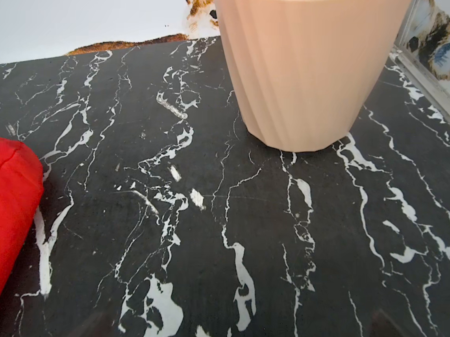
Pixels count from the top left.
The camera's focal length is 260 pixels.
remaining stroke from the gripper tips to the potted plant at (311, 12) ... 3.8 in
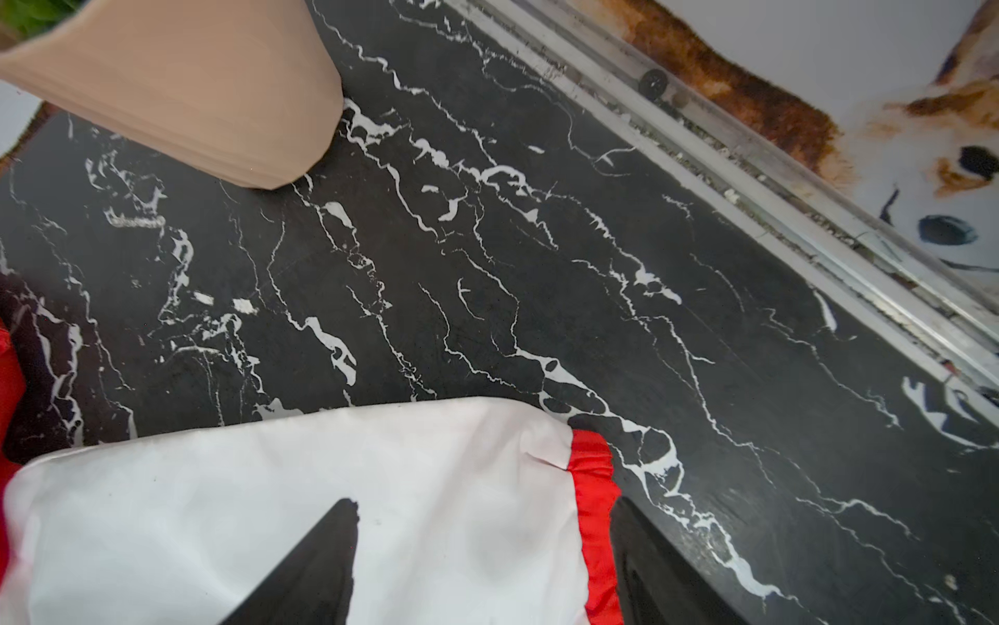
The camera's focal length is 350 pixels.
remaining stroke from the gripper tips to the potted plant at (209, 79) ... 4.8 in
